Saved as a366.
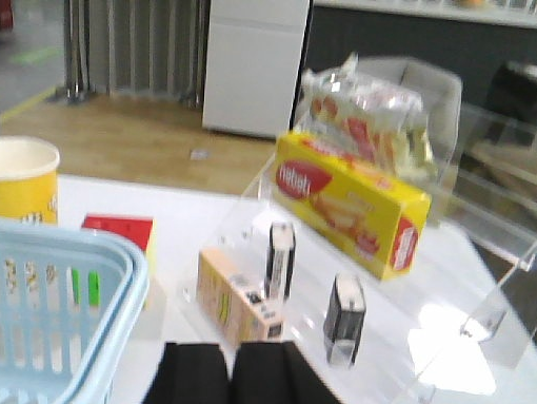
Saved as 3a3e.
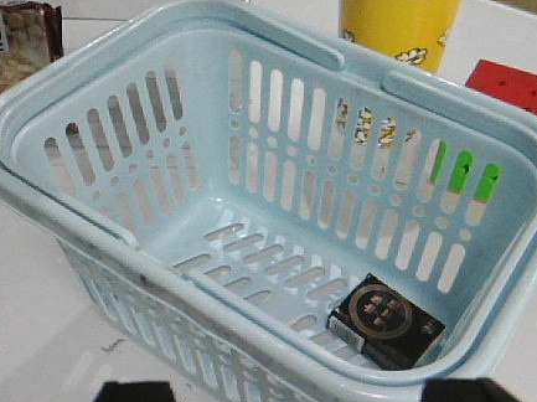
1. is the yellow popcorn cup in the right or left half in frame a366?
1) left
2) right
1) left
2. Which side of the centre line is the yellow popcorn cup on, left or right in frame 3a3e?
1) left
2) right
2) right
